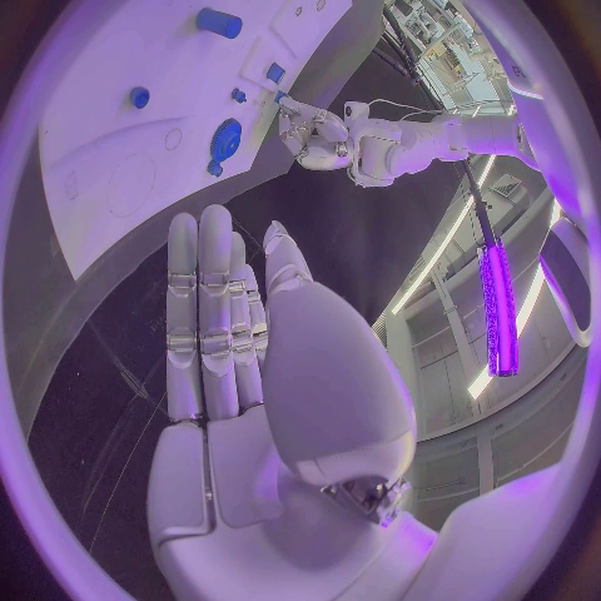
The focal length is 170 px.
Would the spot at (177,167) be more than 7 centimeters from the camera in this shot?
yes
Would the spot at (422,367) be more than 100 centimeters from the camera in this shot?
yes
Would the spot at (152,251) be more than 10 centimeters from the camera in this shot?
yes
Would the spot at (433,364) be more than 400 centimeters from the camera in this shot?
no
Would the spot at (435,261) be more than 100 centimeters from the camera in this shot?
yes
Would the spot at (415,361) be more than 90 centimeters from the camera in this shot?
yes
